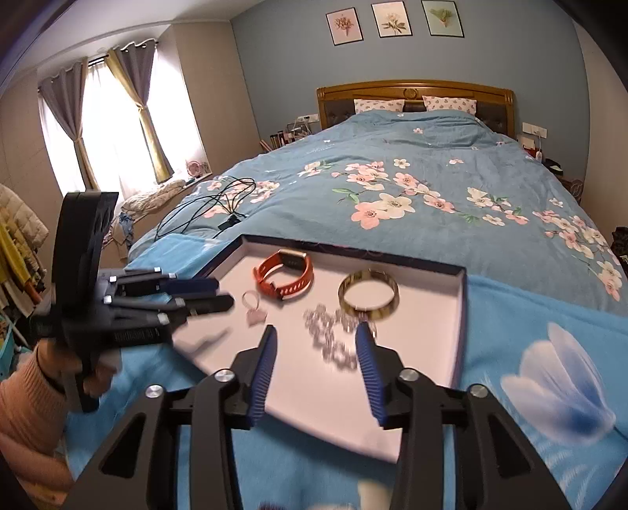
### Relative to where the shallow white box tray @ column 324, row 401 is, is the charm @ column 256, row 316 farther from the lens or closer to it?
Farther

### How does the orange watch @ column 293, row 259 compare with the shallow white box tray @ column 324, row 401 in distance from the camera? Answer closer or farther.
Farther

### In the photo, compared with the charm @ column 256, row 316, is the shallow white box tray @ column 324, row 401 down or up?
Down

